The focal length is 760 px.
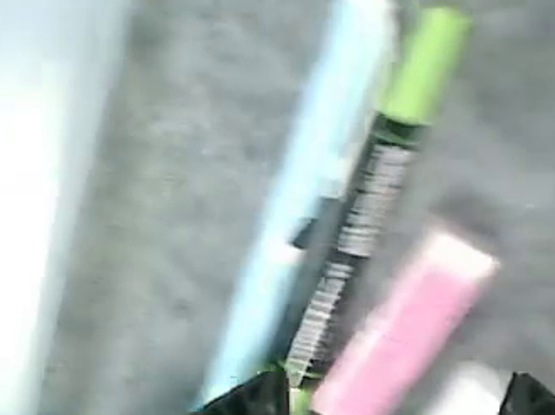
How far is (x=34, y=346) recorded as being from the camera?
214 mm

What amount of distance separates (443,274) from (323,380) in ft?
0.154

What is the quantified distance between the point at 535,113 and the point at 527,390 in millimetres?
85

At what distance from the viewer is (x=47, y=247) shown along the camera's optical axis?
20.5cm

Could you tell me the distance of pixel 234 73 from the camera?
0.188m

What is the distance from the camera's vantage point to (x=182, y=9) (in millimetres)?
185

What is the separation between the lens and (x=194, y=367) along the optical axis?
0.211 meters

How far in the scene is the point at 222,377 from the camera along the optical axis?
211 millimetres

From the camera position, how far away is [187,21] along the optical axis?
0.609 ft

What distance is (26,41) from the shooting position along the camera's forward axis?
191 mm

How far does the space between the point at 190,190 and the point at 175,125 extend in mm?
17

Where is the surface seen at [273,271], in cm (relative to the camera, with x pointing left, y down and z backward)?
(0.1, 1.7, -20.0)

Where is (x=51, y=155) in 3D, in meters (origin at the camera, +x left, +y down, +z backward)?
(0.056, -0.013, -0.198)

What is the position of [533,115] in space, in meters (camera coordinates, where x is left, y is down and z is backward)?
(-0.062, -0.023, -0.182)

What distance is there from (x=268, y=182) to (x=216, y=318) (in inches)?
1.61

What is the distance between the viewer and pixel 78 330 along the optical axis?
21.2cm

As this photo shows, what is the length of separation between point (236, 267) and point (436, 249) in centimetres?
5.3
